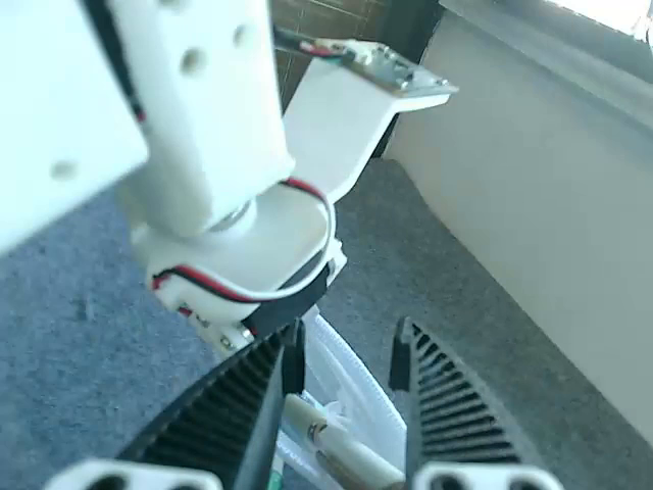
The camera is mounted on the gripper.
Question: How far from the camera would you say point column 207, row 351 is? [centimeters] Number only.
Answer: 38

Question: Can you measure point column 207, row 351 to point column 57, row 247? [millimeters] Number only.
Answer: 178

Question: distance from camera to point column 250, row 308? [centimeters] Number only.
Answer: 13

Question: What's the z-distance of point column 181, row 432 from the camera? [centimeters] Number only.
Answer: 8

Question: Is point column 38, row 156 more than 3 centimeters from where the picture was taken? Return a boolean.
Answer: true

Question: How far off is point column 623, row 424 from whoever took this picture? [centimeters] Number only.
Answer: 45

